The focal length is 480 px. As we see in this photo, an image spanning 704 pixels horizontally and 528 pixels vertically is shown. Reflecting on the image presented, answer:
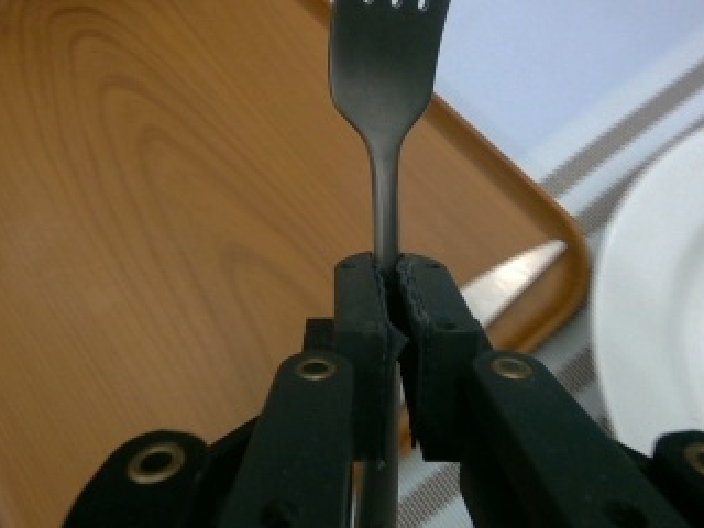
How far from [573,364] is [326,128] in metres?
0.158

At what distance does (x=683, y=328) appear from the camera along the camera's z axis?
181mm

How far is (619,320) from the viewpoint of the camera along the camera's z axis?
166mm

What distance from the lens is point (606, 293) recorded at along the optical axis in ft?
0.554

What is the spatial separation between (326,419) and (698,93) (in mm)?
269

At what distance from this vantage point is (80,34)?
11.20 inches

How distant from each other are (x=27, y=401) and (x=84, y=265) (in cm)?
6.5

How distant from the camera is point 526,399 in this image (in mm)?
64

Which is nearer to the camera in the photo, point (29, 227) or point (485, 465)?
point (485, 465)

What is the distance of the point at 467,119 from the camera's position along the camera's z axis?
24.2 cm

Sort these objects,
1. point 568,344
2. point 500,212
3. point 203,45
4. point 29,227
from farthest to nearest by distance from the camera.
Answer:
point 203,45 → point 29,227 → point 500,212 → point 568,344

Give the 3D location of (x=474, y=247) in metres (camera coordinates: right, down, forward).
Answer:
(0.054, -0.007, 0.212)

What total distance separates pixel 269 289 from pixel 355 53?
5.20 inches

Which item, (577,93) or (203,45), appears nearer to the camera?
(577,93)

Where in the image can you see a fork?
(381,100)

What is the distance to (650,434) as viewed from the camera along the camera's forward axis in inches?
6.06

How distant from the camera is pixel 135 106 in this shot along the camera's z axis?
26.0cm

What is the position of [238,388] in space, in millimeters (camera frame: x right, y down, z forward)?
(-47, 52, 199)

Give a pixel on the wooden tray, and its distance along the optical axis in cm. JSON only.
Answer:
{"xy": [102, 221], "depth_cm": 23.5}
